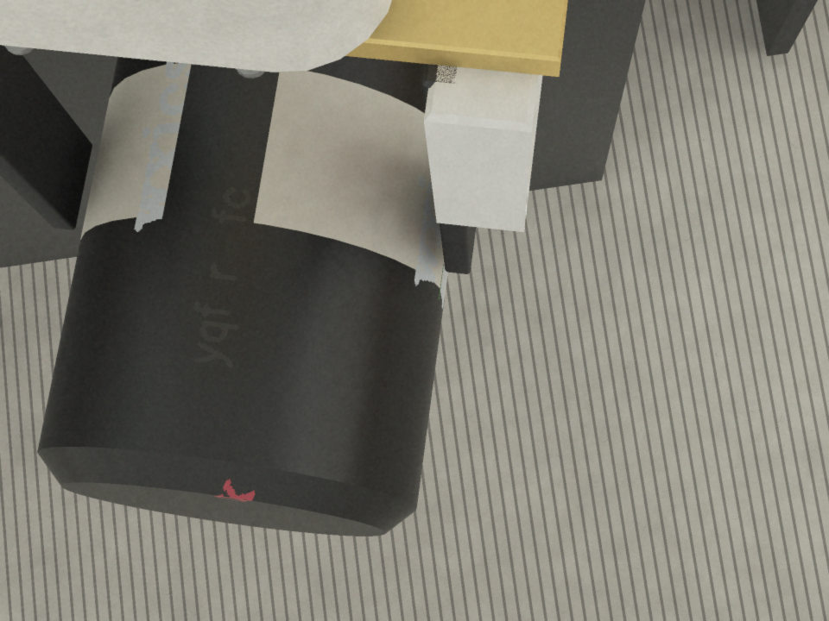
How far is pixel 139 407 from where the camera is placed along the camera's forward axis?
25.3cm

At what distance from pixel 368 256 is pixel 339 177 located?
17 mm

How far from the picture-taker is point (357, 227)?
0.874 ft

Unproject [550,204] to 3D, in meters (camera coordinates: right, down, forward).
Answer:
(0.125, -0.098, 1.227)

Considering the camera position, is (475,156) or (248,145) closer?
(475,156)

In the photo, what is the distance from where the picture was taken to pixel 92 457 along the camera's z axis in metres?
0.257

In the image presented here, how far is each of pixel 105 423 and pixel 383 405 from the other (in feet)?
0.178

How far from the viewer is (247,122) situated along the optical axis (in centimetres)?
26.5

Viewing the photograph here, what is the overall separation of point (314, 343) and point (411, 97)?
0.058 metres

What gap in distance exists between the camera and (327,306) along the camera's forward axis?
260mm

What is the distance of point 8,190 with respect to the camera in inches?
40.46

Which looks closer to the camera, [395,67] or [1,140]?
[1,140]

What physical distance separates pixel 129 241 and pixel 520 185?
9.1cm

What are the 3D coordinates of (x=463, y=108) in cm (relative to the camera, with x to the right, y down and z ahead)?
(0.7, -2.9, 19.1)

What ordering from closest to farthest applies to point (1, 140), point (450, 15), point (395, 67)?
point (450, 15)
point (1, 140)
point (395, 67)

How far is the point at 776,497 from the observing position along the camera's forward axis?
116.6 cm

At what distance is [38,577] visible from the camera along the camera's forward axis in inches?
47.28

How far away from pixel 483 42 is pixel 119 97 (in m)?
0.123

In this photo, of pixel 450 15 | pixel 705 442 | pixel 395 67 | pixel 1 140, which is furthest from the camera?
pixel 705 442

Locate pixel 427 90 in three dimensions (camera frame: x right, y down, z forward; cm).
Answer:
(0.2, -3.2, 19.4)

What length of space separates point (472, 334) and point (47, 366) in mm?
395

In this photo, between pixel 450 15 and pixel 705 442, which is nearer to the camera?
pixel 450 15

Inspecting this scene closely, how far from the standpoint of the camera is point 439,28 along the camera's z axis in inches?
7.39
